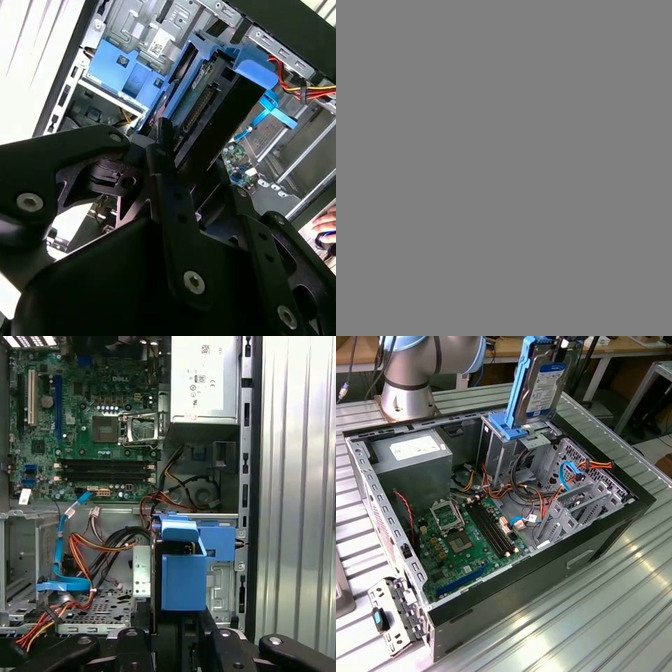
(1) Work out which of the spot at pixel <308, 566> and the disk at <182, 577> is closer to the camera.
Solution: the disk at <182, 577>
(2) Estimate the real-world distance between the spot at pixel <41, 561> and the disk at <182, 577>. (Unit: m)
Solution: 0.272 meters
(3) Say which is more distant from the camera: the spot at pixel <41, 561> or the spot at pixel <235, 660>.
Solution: the spot at pixel <41, 561>
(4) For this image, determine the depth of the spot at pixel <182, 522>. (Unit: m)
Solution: 0.134 meters
